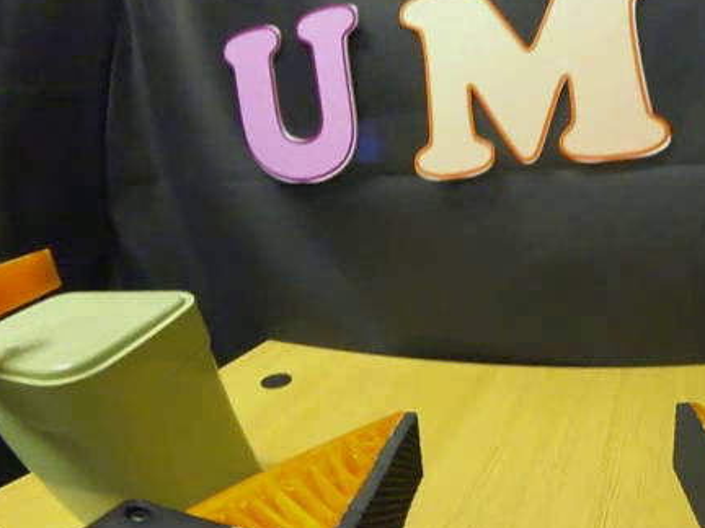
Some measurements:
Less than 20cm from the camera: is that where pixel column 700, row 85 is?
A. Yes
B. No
B

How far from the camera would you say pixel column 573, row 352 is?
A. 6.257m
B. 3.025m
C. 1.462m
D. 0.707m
D

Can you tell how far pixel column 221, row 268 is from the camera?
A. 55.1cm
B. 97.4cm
B

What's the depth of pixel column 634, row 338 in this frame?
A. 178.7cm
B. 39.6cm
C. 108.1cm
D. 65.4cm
D

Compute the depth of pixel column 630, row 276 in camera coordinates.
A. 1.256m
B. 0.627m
B

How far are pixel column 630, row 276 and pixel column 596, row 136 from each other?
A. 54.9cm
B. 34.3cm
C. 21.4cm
C

